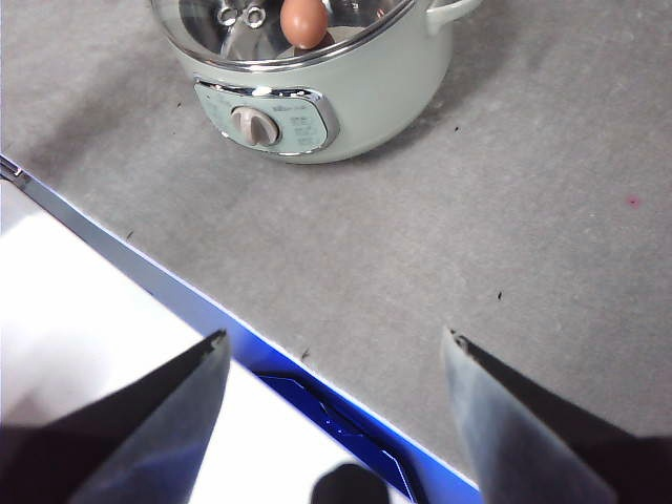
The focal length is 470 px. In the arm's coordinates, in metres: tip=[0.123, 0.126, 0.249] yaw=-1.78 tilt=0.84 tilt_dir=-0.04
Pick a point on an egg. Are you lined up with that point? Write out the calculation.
Egg: pixel (305, 20)
Going straight down, the gripper lands at: (398, 428)
Offset right in the image ≈ -0.061 m
Offset up in the image ≈ 0.322 m
Image right, in the arm's axes = (cos(yaw), sin(yaw)) = (cos(-1.78), sin(-1.78)) = (-0.208, -0.978)
Image up, in the arm's axes = (-sin(yaw), cos(yaw)) = (0.978, -0.208)
Move = offset right * image right + offset up * image up = -0.061 * (-0.208, -0.978) + 0.322 * (0.978, -0.208) = (0.328, -0.007) m
New position = tip + move = (0.123, 0.126) + (0.328, -0.007) = (0.451, 0.119) m
Length of the move = sqrt(0.328^2 + (-0.007)^2) = 0.328 m
Lined up (within 0.02 m)? 0.328 >= 0.02, so no
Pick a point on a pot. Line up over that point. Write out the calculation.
Pot: pixel (326, 104)
Going straight down, the gripper lands at: (398, 428)
Offset right in the image ≈ -0.038 m
Offset up in the image ≈ 0.216 m
Image right, in the arm's axes = (cos(yaw), sin(yaw)) = (cos(-1.78), sin(-1.78)) = (-0.208, -0.978)
Image up, in the arm's axes = (-sin(yaw), cos(yaw)) = (0.978, -0.208)
Move = offset right * image right + offset up * image up = -0.038 * (-0.208, -0.978) + 0.216 * (0.978, -0.208) = (0.219, -0.008) m
New position = tip + move = (0.123, 0.126) + (0.219, -0.008) = (0.342, 0.118) m
Length of the move = sqrt(0.219^2 + (-0.008)^2) = 0.219 m
Lined up before the move (within 0.02 m)? 0.219 >= 0.02, so no
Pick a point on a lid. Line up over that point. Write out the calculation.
Lid: pixel (227, 34)
Going straight down, the gripper lands at: (398, 428)
Offset right in the image ≈ -0.144 m
Offset up in the image ≈ 0.347 m
Image right, in the arm's axes = (cos(yaw), sin(yaw)) = (cos(-1.78), sin(-1.78)) = (-0.208, -0.978)
Image up, in the arm's axes = (-sin(yaw), cos(yaw)) = (0.978, -0.208)
Move = offset right * image right + offset up * image up = -0.144 * (-0.208, -0.978) + 0.347 * (0.978, -0.208) = (0.369, 0.069) m
New position = tip + move = (0.123, 0.126) + (0.369, 0.069) = (0.492, 0.195) m
Length of the move = sqrt(0.369^2 + 0.069^2) = 0.375 m
Lined up before the move (within 0.02 m)? 0.375 >= 0.02, so no
